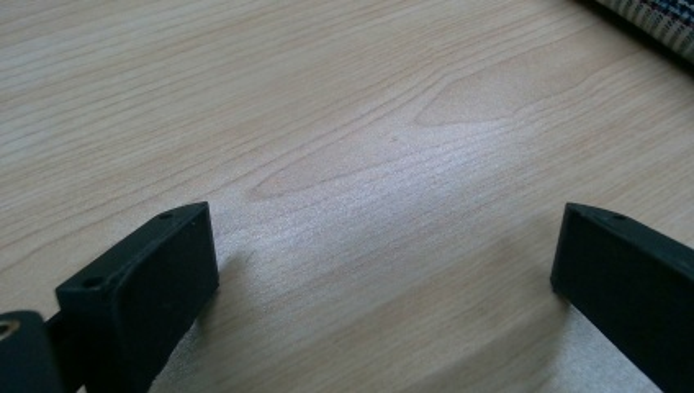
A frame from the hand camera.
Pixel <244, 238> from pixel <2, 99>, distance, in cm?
10.9 cm.
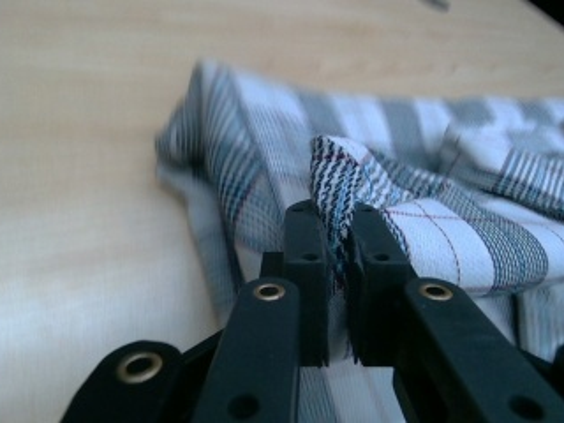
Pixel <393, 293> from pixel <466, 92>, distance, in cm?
35.9 cm.
